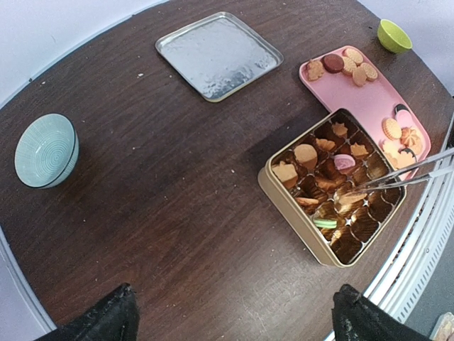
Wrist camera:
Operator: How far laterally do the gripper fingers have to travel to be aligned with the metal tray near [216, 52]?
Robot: That's 1.4 in to the left.
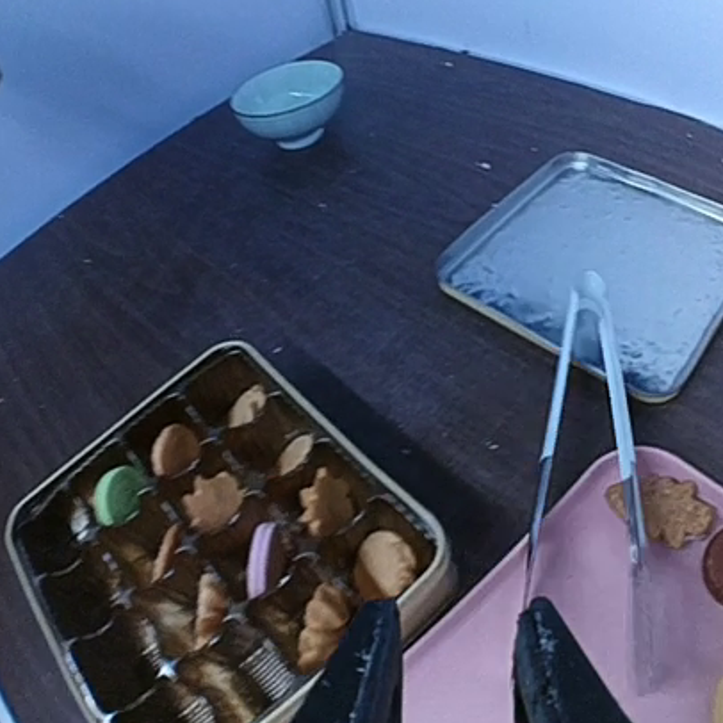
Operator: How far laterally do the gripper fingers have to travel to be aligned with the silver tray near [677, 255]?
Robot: That's 6.3 in to the right.
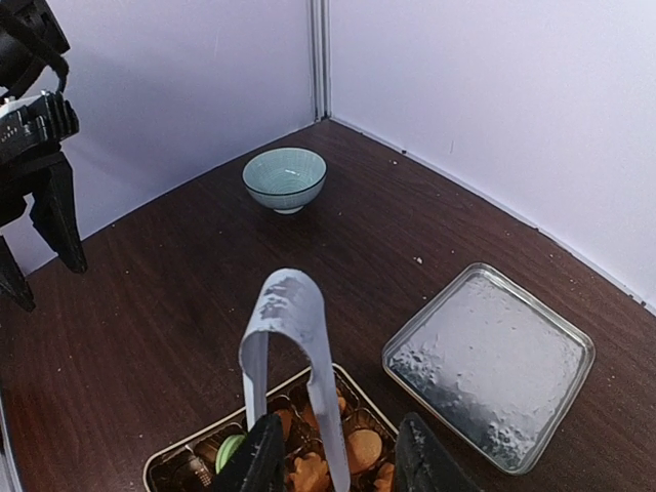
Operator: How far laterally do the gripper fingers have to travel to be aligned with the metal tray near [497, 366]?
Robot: That's 6.4 in to the right.
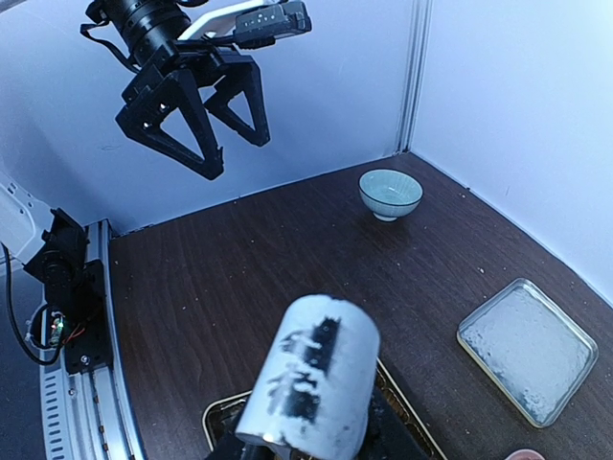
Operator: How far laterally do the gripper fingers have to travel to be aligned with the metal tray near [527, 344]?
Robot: That's 11.6 in to the right.
